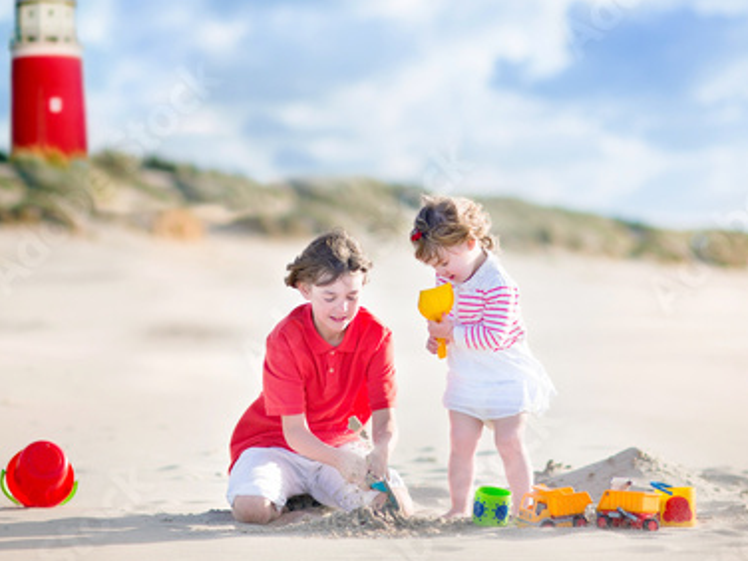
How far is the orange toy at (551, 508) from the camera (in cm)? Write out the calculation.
Opposite edges: (521, 500), (590, 505)
Actual size ≈ 28.3 cm
Size in the image = √((590 − 521)² + (505 − 500)²) = 69 px
Focal length ≈ 1080 px
Depth = focal length × actual size / size in the image = 1080 × 28.3 / 69 = 443.0 cm
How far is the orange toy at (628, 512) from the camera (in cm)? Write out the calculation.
Opposite edges: (596, 508), (660, 511)
Actual size ≈ 25.6 cm
Size in the image = √((660 − 596)² + (511 − 508)²) = 64 px
Depth = focal length × actual size / size in the image = 1080 × 25.6 / 64 = 432.0 cm
